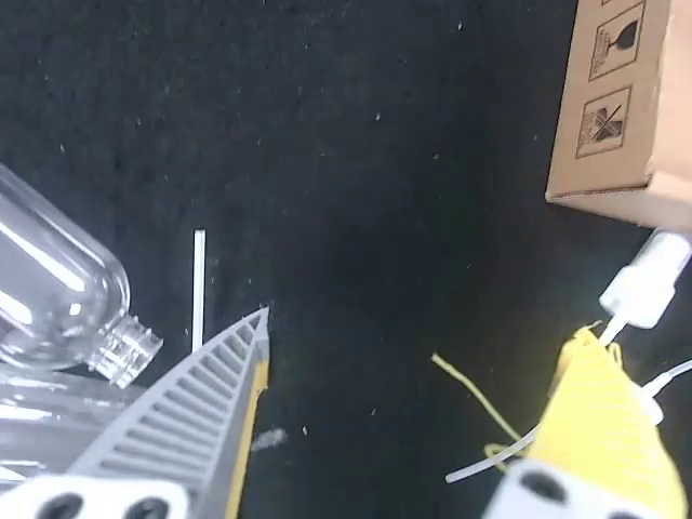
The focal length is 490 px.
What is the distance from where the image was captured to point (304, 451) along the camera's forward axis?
0.647 ft

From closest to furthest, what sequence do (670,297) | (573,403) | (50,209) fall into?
(573,403) < (50,209) < (670,297)

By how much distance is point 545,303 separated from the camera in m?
0.22

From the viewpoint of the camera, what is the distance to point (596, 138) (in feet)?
0.64

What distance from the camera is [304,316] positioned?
198 millimetres

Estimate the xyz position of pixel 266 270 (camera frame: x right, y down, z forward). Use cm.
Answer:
(-2.7, 0.7, 19.5)

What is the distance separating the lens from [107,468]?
0.08 metres

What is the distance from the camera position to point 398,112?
0.681 ft

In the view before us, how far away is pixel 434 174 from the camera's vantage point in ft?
0.69

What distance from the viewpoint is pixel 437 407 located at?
0.21m

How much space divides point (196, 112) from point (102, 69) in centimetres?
3.7

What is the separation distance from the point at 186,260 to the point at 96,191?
0.04m

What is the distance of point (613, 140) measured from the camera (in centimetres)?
18.7

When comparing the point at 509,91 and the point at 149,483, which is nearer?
the point at 149,483

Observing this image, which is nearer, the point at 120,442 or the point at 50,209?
the point at 120,442

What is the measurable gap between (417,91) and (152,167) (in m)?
0.11

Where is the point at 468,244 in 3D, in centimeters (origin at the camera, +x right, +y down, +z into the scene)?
(5.8, -0.3, 21.2)

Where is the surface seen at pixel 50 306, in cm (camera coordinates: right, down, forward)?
(-10.0, 1.9, 17.3)

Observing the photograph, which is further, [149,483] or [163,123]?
[163,123]

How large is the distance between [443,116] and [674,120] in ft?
0.27

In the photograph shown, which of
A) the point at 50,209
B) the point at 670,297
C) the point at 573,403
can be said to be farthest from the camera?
the point at 670,297

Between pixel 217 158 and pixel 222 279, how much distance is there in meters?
0.05

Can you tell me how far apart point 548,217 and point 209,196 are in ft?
0.48
